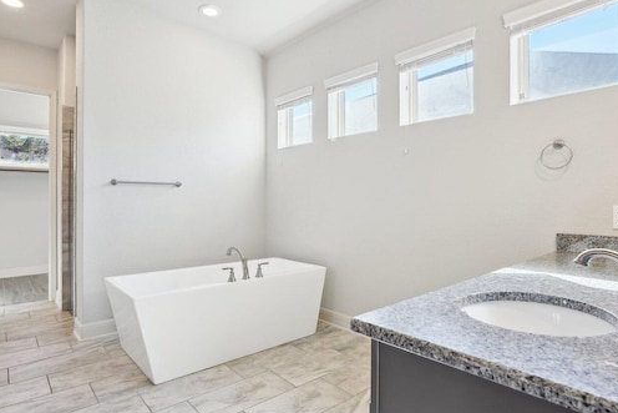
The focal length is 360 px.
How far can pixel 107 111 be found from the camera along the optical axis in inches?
115

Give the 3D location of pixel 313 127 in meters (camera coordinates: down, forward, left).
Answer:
(-0.76, 3.47, -0.04)

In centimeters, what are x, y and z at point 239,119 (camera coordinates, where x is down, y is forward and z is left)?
(-93, 381, 74)

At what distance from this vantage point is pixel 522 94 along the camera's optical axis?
7.23 ft

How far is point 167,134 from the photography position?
10.7 ft

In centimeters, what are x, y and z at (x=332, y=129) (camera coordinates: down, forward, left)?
(-72, 336, -21)

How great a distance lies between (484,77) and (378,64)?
0.87 m

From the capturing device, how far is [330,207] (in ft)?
10.8

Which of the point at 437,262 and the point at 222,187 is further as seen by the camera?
the point at 222,187

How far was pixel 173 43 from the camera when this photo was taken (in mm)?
3298

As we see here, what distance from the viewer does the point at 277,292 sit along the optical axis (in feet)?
8.96

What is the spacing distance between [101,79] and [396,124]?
239 centimetres

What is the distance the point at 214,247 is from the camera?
361cm

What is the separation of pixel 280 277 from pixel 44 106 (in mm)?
5340

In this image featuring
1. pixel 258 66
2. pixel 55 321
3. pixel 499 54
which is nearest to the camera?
pixel 499 54

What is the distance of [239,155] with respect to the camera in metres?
3.81

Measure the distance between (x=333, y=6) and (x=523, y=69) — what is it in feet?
5.32

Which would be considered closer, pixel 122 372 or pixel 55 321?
pixel 122 372

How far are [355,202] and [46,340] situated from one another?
8.96 ft

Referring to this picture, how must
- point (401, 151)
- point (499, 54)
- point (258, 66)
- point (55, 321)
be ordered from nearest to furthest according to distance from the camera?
point (499, 54) → point (401, 151) → point (55, 321) → point (258, 66)

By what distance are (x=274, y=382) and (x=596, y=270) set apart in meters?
1.76

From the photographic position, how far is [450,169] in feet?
8.15

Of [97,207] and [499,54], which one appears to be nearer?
[499,54]
